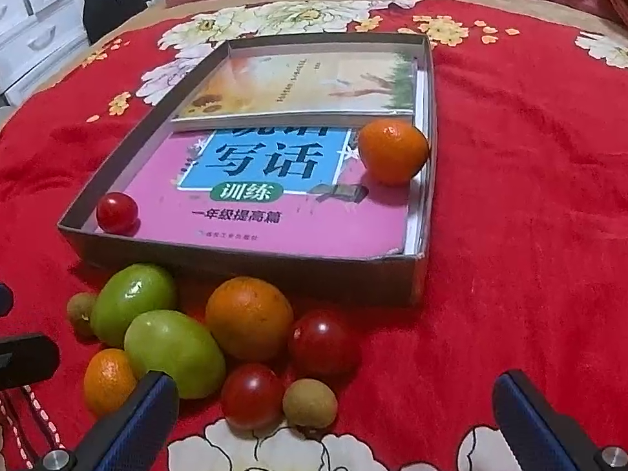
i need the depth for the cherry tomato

16.3 centimetres

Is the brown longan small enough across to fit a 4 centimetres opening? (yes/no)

yes

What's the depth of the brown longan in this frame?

16.1 centimetres

